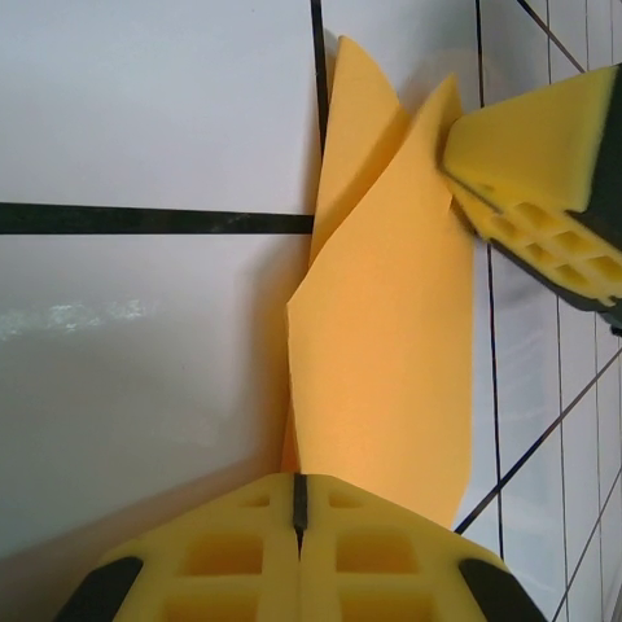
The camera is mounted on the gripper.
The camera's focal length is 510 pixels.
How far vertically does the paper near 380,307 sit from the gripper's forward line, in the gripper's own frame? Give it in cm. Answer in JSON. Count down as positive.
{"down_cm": -1.8}

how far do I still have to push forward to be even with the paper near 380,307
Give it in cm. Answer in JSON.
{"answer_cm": 4.5}

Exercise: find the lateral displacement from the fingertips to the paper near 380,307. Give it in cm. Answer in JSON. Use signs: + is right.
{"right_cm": 2.0}

